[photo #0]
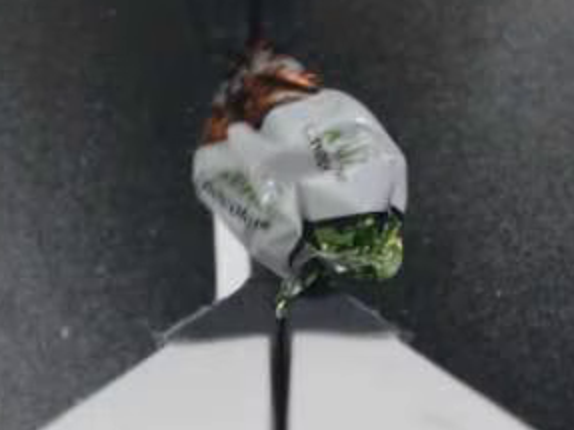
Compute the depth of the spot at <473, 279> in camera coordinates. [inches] 14.0
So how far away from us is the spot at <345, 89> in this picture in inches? 14.7
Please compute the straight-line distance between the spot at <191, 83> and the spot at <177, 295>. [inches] 2.5
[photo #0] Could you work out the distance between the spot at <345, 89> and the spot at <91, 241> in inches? 3.4
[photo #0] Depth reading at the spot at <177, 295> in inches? 13.9
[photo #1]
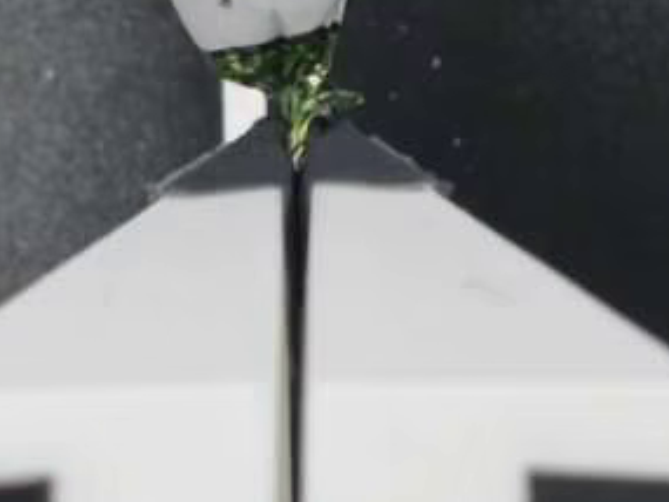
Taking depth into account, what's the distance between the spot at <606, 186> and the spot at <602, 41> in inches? 1.3
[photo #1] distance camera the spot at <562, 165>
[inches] 13.1
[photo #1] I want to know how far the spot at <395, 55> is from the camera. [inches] 13.0
